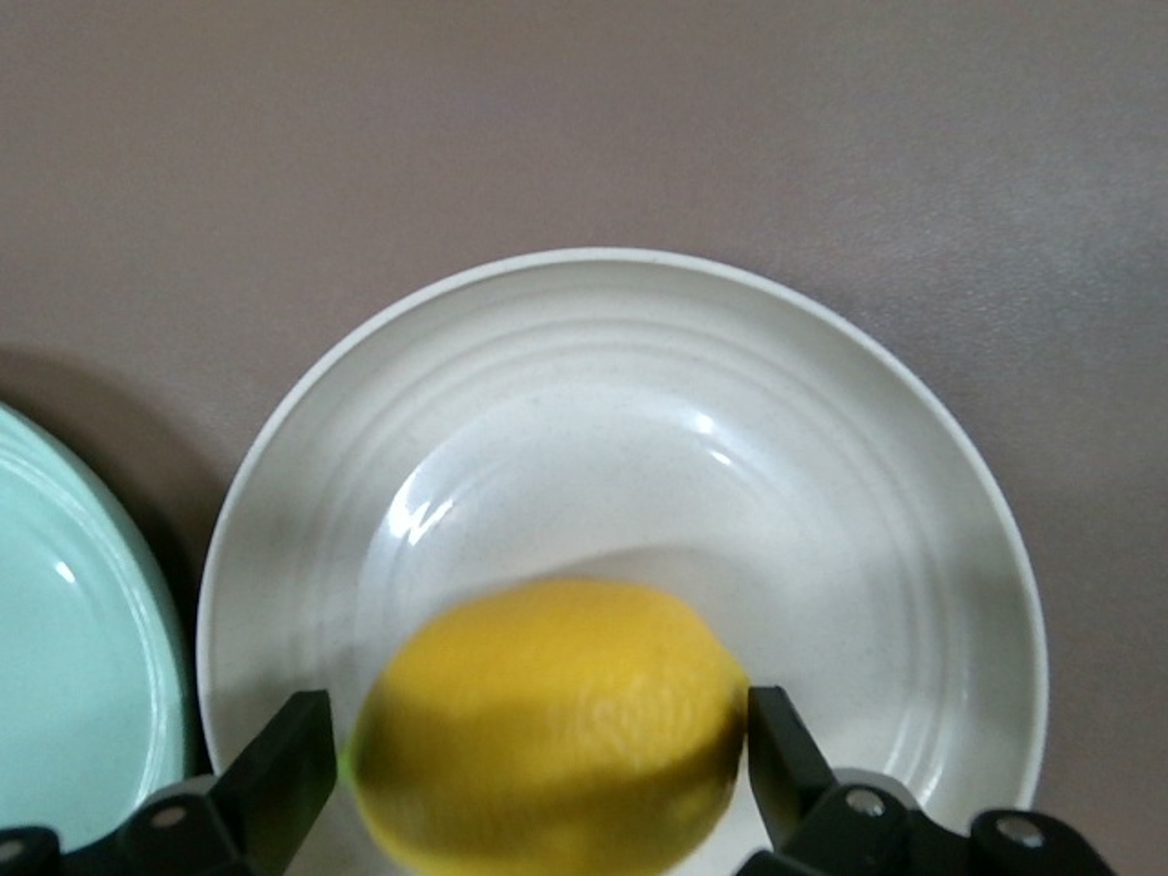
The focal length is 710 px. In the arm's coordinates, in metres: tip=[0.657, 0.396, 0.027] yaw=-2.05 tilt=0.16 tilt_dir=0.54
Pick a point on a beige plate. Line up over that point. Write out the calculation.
Beige plate: pixel (730, 420)
Where the gripper would land: (542, 698)
Offset right in the picture: about 0.045 m
Offset up in the picture: about 0.064 m
Picture right, in the arm's axes = (cos(yaw), sin(yaw)) = (cos(-2.05), sin(-2.05)) = (-0.461, -0.887)
Picture up, in the arm's axes = (-sin(yaw), cos(yaw)) = (0.887, -0.461)
Move = offset right * picture right + offset up * picture up = 0.045 * (-0.461, -0.887) + 0.064 * (0.887, -0.461) = (0.036, -0.069) m
Goal = tip + move = (0.657, 0.396) + (0.036, -0.069) = (0.693, 0.327) m
Length of the move = sqrt(0.036^2 + (-0.069)^2) = 0.078 m
Lined up to begin with (within 0.02 m)? 0.078 >= 0.02, so no
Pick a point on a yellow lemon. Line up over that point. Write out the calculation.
Yellow lemon: pixel (550, 732)
Where the gripper would land: (542, 698)
Offset right in the picture: about 0.008 m
Offset up in the picture: about 0.006 m (measured in the arm's xy plane; from this camera angle, the point appears below the landing spot)
Picture right, in the arm's axes = (cos(yaw), sin(yaw)) = (cos(-2.05), sin(-2.05)) = (-0.461, -0.887)
Picture up, in the arm's axes = (-sin(yaw), cos(yaw)) = (0.887, -0.461)
Move = offset right * picture right + offset up * picture up = 0.008 * (-0.461, -0.887) + 0.006 * (0.887, -0.461) = (0.002, -0.010) m
Goal = tip + move = (0.657, 0.396) + (0.002, -0.010) = (0.659, 0.386) m
Length of the move = sqrt(0.002^2 + (-0.010)^2) = 0.010 m
Lined up to begin with (within 0.02 m)? 0.010 < 0.02, so yes
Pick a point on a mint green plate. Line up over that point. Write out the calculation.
Mint green plate: pixel (55, 623)
Where the gripper would land: (542, 698)
Offset right in the picture: about -0.141 m
Offset up in the picture: about 0.010 m
Picture right, in the arm's axes = (cos(yaw), sin(yaw)) = (cos(-2.05), sin(-2.05)) = (-0.461, -0.887)
Picture up, in the arm's axes = (-sin(yaw), cos(yaw)) = (0.887, -0.461)
Move = offset right * picture right + offset up * picture up = -0.141 * (-0.461, -0.887) + 0.010 * (0.887, -0.461) = (0.074, 0.120) m
Goal = tip + move = (0.657, 0.396) + (0.074, 0.120) = (0.731, 0.516) m
Length of the move = sqrt(0.074^2 + 0.120^2) = 0.141 m
Lined up to begin with (within 0.02 m)? 0.141 >= 0.02, so no
